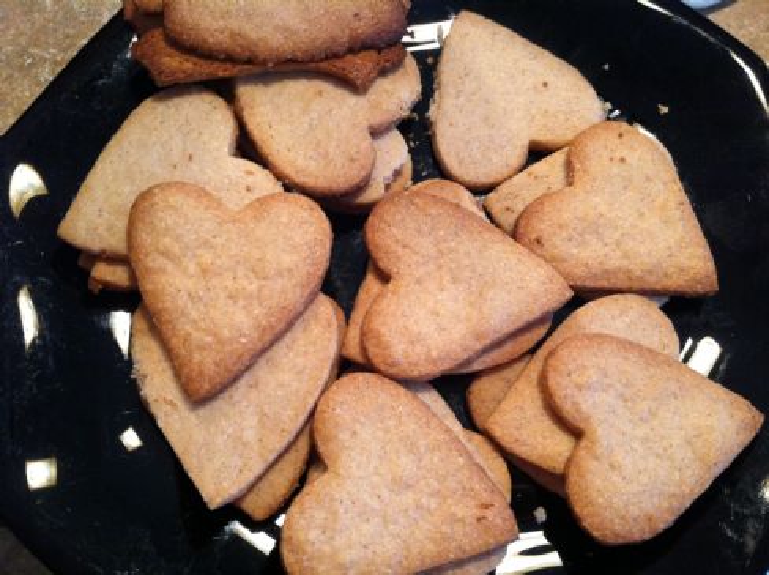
Question: From this vantage point, how far off is the golden brown cookie seen at column 213, row 70? Tell me briefly.
Answer: I'd estimate 0.376 meters.

Question: The spot at pixel column 107, row 112 — depth? Tell me briefly.
Answer: 0.395 meters from the camera.

Question: How far away from the viewer does the spot at pixel column 178, row 175 sit? Tell me briefly.
Answer: It's roughly 0.377 meters from the lens.

Question: Give me the direct distance from the golden brown cookie seen at column 213, row 70 to the spot at pixel column 107, row 112. Tell me briefly.
Answer: Straight line: 0.044 meters.

Question: What's the z-distance of the spot at pixel column 189, row 35 from the camera? Tell me briefly.
Answer: 0.372 meters from the camera.

